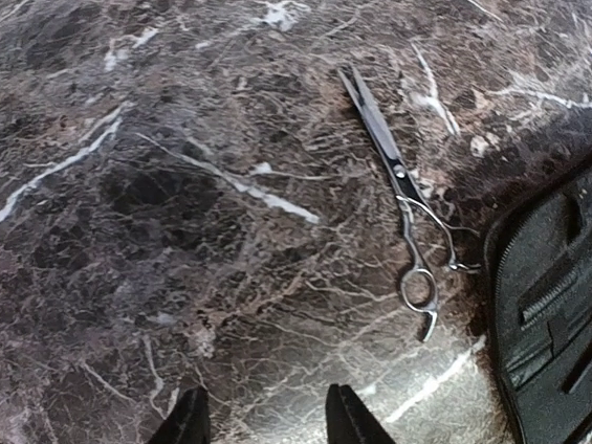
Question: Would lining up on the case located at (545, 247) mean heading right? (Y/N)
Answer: Y

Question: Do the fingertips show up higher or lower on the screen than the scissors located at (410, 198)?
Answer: lower

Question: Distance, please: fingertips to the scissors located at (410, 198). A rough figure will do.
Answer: 15 centimeters

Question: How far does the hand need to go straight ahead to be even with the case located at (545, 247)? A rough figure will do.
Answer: 8 centimeters

